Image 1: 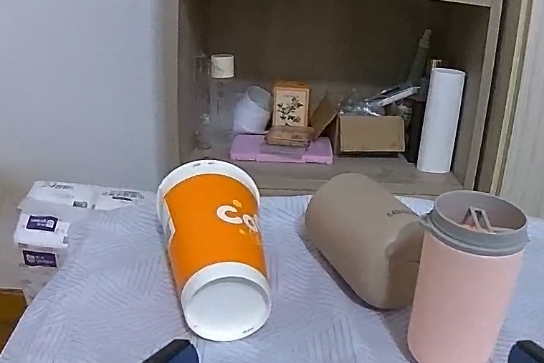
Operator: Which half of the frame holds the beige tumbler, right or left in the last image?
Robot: right
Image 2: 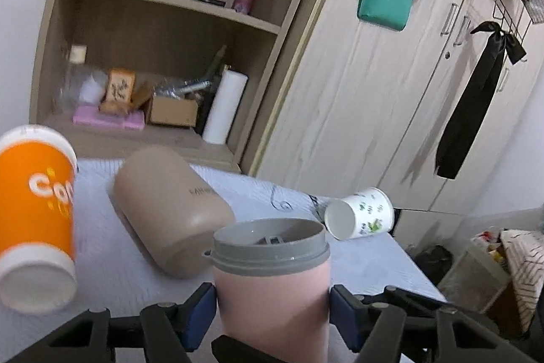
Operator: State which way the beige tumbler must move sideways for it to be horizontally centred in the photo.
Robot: right
